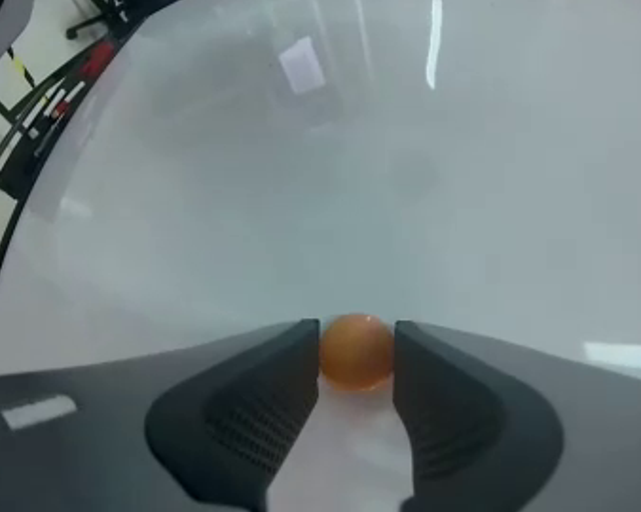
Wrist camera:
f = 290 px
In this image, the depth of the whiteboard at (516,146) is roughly 0.129 m.
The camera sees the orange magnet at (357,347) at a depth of 0.120 m.
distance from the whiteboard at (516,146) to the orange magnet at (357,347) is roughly 0.136 m
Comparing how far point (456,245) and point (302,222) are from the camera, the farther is point (302,222).
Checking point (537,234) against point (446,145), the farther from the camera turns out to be point (446,145).
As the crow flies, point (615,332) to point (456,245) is 0.082 m.
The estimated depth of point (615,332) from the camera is 0.086 m.
